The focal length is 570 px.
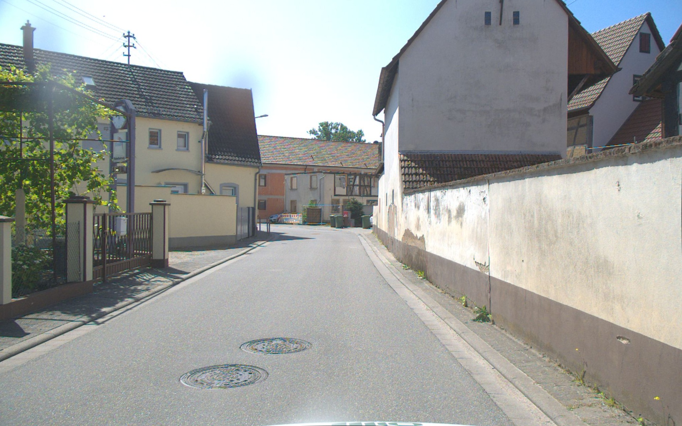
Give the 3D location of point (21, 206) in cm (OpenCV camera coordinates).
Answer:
(-812, -7, 1430)

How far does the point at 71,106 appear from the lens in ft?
42.2

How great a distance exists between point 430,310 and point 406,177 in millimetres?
7566

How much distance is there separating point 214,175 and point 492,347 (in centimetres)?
2650

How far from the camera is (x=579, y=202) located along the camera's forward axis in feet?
17.0

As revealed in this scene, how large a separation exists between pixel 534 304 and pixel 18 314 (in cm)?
701

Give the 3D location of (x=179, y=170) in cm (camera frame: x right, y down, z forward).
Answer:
(-875, -192, 2995)

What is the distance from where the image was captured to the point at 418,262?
14.0 metres

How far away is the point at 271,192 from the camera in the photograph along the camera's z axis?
70.1 metres

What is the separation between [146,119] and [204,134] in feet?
9.89

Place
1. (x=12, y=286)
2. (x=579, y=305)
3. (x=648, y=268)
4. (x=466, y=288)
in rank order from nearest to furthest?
1. (x=648, y=268)
2. (x=579, y=305)
3. (x=12, y=286)
4. (x=466, y=288)

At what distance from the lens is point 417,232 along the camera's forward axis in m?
14.0

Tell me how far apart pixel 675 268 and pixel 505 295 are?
358cm

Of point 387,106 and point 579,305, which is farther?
point 387,106

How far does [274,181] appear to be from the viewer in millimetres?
70354

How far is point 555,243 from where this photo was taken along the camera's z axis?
5.74 meters

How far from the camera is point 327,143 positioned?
77.8m

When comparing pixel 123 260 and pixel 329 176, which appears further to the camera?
pixel 329 176

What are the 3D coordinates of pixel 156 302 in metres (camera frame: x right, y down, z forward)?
(-3.35, 1.57, 10.09)

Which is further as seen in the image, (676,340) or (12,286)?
(12,286)

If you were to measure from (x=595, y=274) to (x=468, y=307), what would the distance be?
13.5 feet

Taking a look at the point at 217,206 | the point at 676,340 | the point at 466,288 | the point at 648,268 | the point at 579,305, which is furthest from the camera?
the point at 217,206

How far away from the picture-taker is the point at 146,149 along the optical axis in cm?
2888
